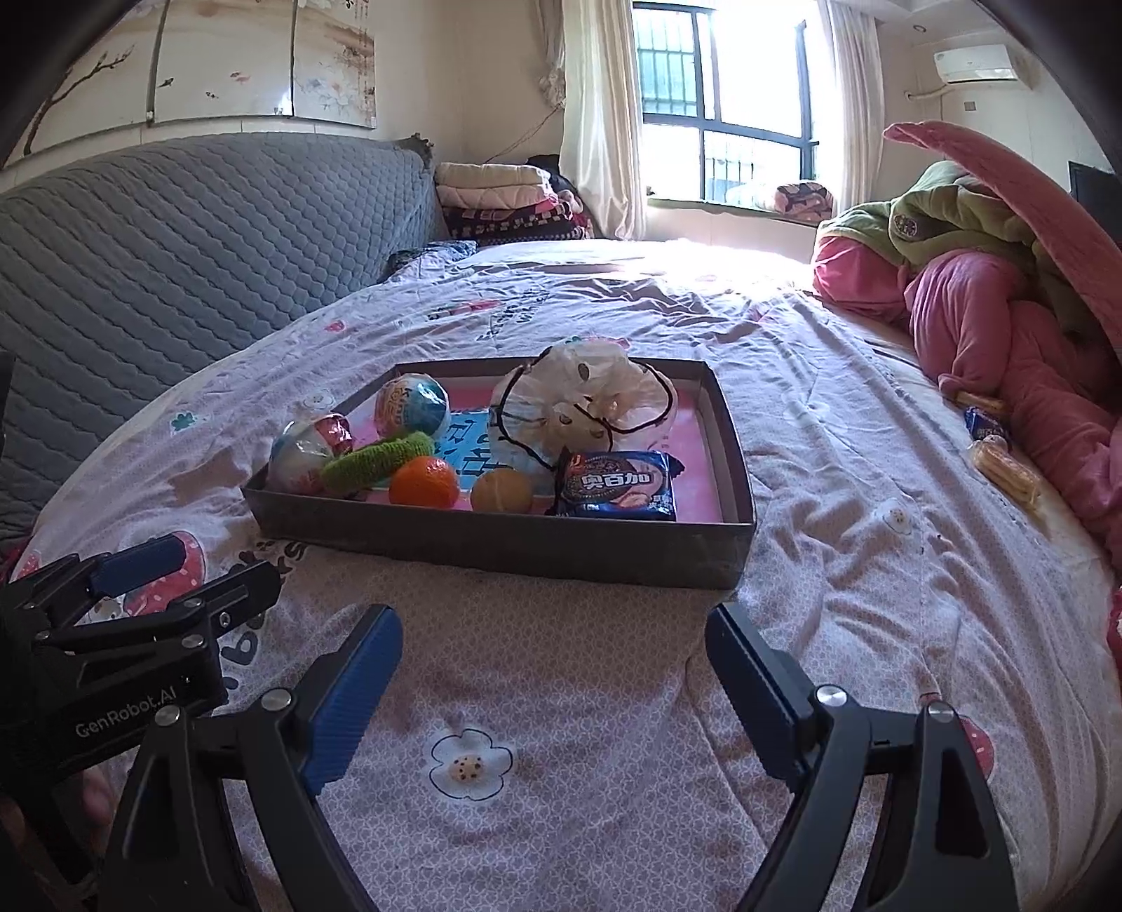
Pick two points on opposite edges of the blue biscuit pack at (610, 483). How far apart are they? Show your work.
True size ≈ 5.9 cm
Edges: (556, 482), (673, 486)
Size in the image = √((673 − 556)² + (486 − 482)²) = 117 px
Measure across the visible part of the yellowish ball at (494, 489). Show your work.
True size ≈ 3.1 cm
Edges: (471, 489), (532, 491)
Size in the image = √((532 − 471)² + (491 − 489)²) = 61 px
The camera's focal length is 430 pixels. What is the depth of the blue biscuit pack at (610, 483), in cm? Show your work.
Distance = focal length × true size ÷ size in the image = 430 × 5.9 ÷ 117 = 21.7 cm
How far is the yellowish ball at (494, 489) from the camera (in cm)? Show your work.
Distance = focal length × true size ÷ size in the image = 430 × 3.1 ÷ 61 = 21.9 cm
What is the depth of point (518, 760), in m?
0.135
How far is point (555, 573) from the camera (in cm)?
20.2
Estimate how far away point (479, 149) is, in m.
2.073
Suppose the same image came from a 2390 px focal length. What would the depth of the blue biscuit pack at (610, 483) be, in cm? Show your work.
Distance = focal length × true size ÷ size in the image = 2390 × 5.9 ÷ 117 = 120.5 cm
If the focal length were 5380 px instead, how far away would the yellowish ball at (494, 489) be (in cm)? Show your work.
Distance = focal length × true size ÷ size in the image = 5380 × 3.1 ÷ 61 = 273.4 cm
